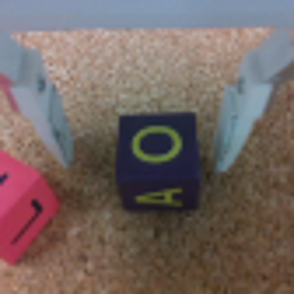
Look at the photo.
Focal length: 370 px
Question: Measure the width of the purple block seen at [159, 162] from the image. Answer in cm. Tell me briefly.
Answer: Around 3.4 cm across.

Question: Tell me the distance from the camera to the purple block seen at [159, 162]. Answer in cm. Tell me briefly.
Answer: The depth is 15.3 cm.

